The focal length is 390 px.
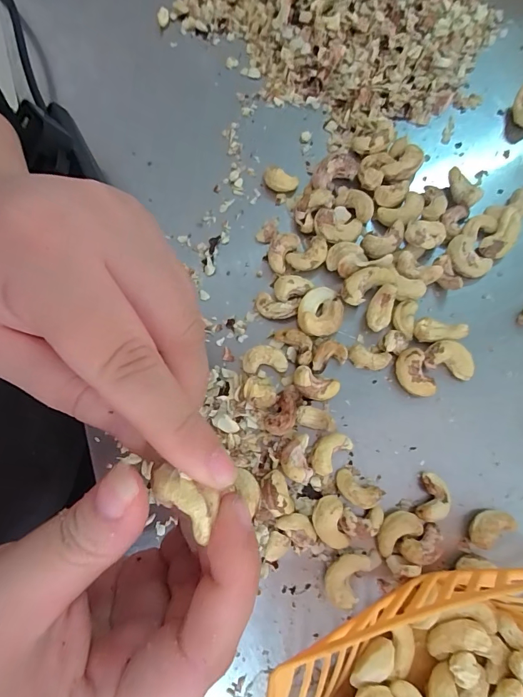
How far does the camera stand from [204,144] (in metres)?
0.259

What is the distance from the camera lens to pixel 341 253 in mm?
224

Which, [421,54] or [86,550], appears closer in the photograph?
[86,550]

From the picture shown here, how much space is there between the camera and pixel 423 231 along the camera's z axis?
0.224m

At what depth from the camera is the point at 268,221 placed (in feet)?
0.806

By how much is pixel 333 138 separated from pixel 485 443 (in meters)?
0.203

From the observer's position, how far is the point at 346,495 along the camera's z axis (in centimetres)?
19.5

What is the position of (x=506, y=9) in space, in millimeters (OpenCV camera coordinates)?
(159, -219, 282)

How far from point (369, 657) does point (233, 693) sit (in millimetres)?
71

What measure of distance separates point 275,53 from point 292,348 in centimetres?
18.8

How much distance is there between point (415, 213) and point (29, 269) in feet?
0.683

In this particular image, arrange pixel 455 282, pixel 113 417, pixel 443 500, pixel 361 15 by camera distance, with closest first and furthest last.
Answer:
pixel 113 417 < pixel 443 500 < pixel 455 282 < pixel 361 15

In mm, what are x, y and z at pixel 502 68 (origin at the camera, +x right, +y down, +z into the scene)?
(152, -175, 269)

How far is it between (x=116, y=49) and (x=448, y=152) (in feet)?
0.738

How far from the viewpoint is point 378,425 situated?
0.698 feet

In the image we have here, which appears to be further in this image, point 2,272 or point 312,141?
point 312,141

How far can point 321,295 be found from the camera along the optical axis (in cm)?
22.6

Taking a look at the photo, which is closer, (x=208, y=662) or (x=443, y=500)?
(x=208, y=662)

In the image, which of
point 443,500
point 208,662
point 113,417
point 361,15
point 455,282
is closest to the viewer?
point 208,662

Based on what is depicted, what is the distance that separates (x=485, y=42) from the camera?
0.276 m

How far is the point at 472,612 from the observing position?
17.4 centimetres

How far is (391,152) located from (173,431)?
22.6 cm

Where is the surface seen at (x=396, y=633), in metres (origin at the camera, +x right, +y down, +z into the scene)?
(0.064, 0.136, 0.175)
